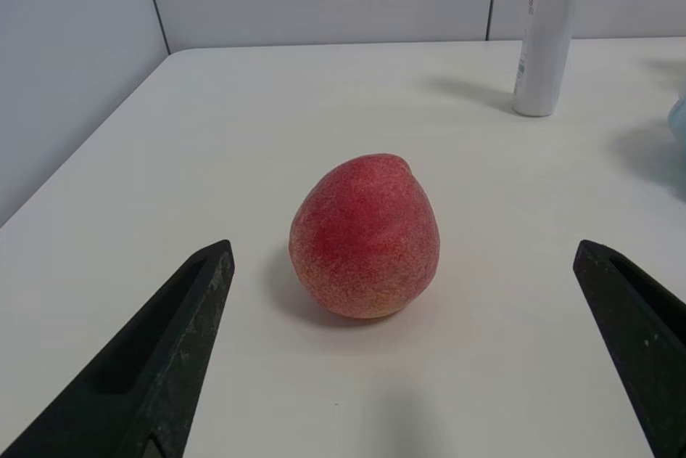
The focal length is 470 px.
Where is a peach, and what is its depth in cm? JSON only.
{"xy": [363, 238], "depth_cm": 19.8}
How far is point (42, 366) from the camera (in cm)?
22.4
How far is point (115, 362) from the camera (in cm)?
8.1
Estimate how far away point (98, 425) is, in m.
0.068
